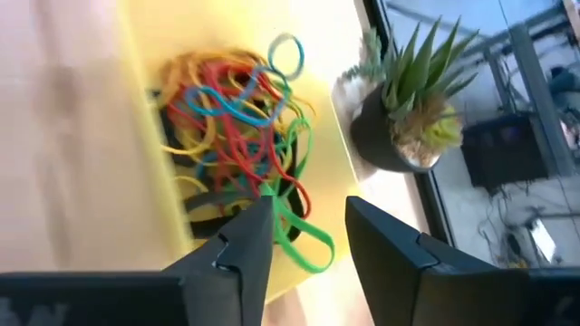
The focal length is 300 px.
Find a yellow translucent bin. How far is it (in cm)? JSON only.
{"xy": [172, 27], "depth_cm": 22.4}
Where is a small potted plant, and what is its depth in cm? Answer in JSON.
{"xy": [405, 127], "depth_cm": 25.6}
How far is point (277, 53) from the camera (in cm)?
24.2
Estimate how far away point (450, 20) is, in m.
2.86
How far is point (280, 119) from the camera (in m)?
0.22
